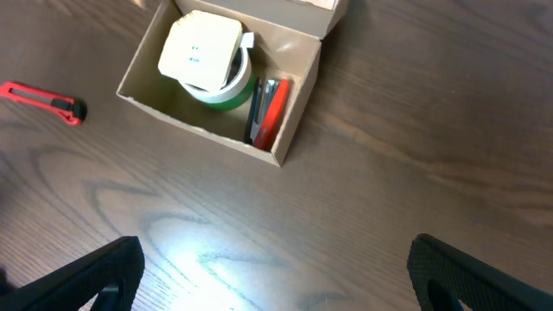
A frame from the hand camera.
Query: Would the gripper have to move left or right to meet the tape roll near column 223, row 99?
Result: left
Query: How deep is the tape roll near column 223, row 99 relative to the fingertips, in the gripper's pointing direction? Roughly is fine. Write numbers in words.
Result: twenty-six centimetres
